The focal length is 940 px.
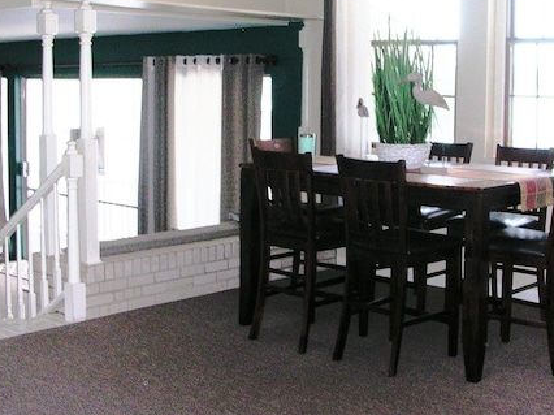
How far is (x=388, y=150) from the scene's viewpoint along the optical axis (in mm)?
4775

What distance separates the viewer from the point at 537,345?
4.71 m

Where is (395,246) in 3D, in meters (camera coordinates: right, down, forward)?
(0.53, 0.17, 4.19)

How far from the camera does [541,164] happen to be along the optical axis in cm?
512

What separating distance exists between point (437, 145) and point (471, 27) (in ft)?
2.73

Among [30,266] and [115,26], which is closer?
[30,266]

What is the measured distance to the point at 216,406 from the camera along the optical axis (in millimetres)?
3907

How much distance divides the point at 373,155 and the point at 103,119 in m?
4.24

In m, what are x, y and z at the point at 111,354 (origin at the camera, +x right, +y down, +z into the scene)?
(-0.80, 0.71, 4.62)

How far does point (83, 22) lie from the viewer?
5.21 meters

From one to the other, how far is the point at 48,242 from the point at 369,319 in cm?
198

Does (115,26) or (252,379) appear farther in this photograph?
(115,26)

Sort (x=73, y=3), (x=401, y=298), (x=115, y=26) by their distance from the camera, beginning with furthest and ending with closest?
(x=115, y=26) > (x=73, y=3) > (x=401, y=298)

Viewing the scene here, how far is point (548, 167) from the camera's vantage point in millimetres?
5061

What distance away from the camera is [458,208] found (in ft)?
13.5

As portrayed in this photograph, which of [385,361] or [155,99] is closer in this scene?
[385,361]

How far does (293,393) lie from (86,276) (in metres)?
1.73

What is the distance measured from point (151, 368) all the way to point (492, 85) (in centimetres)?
283

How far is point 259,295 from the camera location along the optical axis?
4801 mm

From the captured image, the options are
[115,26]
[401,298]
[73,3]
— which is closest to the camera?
[401,298]

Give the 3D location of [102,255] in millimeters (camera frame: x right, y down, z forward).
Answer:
(-1017, 280, 5540)

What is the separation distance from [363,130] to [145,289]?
1858mm

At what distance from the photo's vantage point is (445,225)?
16.7 feet
